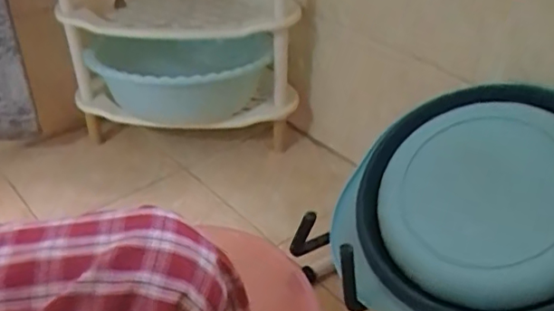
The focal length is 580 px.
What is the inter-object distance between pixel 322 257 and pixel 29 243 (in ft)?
1.930

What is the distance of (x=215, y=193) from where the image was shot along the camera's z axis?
3.849 feet

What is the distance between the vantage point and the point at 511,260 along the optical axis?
0.670 m

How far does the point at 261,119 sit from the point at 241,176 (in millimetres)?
125

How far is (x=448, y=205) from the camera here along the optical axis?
775 millimetres

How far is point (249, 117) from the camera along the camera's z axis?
3.904 ft

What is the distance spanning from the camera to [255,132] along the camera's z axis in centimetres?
125.0

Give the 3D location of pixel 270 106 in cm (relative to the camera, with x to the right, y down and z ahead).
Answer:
(-1.4, -10.1, 117.8)

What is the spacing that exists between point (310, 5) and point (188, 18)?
24.1cm

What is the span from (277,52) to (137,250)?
2.611ft

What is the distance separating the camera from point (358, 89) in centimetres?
115.8

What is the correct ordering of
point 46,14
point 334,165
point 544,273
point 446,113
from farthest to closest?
1. point 334,165
2. point 46,14
3. point 446,113
4. point 544,273

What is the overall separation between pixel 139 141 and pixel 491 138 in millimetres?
768

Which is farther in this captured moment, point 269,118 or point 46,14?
point 269,118

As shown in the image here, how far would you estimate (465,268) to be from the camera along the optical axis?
680mm

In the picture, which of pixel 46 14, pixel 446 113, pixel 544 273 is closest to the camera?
pixel 544 273

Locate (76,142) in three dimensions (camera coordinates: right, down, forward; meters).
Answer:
(-0.433, -0.028, 1.245)

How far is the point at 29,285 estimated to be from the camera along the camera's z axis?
375 mm

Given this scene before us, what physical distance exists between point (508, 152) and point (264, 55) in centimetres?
56.3

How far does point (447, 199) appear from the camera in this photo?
77.8 cm

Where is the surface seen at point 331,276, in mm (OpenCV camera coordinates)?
(88, 193, 922)

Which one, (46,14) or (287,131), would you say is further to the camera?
(287,131)
